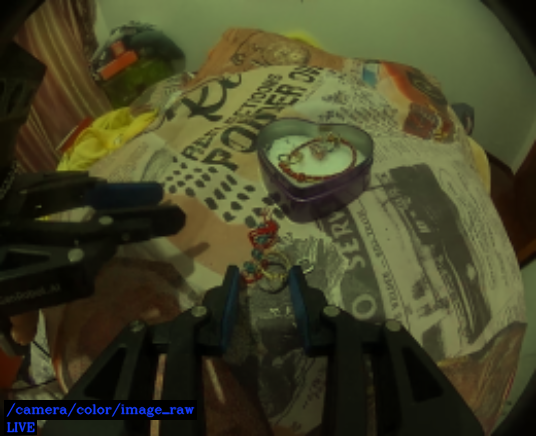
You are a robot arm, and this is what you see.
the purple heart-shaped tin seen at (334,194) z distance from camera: 13 centimetres
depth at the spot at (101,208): 11 centimetres
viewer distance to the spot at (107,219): 8 centimetres
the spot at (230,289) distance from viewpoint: 9 centimetres
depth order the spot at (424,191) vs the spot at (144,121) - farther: the spot at (144,121)
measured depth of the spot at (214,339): 7 centimetres
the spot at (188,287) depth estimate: 13 centimetres
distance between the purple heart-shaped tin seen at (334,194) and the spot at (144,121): 58 centimetres
